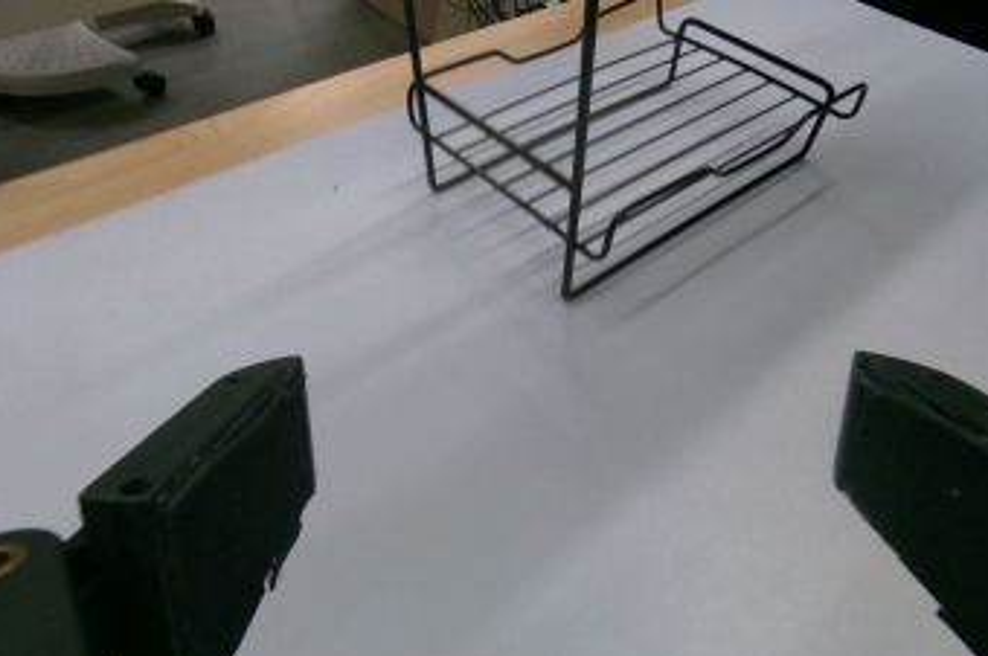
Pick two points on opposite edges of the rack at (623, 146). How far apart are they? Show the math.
Actual size: about 23.2 cm
Edges: (425, 149), (809, 149)
Size in pixels = 809 - 425 = 384 px
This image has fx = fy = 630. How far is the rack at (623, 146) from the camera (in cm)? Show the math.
Depth = focal length * actual size / size in pixels = 630 * 23.2 / 384 = 38.1 cm
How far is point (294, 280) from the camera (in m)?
0.30
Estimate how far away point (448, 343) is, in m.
0.28
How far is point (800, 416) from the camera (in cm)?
25.6
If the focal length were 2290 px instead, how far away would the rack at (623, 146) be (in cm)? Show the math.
Depth = focal length * actual size / size in pixels = 2290 * 23.2 / 384 = 138.4 cm
